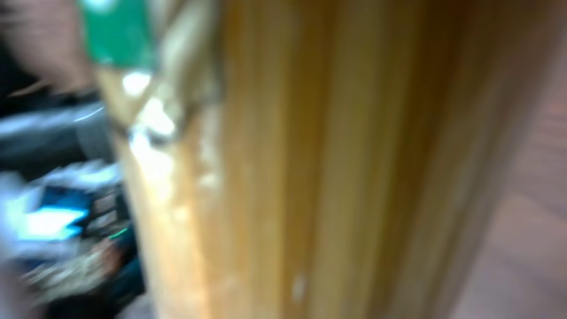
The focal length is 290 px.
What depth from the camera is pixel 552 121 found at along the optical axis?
0.361 meters

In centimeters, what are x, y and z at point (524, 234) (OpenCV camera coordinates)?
(30.4, 9.5, 35.5)

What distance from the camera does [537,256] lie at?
34.2cm

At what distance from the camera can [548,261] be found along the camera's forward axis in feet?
1.094

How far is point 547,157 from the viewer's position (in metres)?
0.356

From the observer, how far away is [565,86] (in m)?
0.360

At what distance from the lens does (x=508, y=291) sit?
1.157ft

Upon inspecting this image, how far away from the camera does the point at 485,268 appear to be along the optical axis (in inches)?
14.81

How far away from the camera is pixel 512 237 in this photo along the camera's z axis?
363 mm

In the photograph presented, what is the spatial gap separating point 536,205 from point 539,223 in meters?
0.023

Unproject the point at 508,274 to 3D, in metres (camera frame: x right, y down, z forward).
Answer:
(0.285, 0.146, 0.357)

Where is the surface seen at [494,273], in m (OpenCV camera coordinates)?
(0.276, 0.149, 0.367)

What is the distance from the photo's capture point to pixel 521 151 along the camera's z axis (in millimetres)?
377

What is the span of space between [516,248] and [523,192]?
0.071 metres
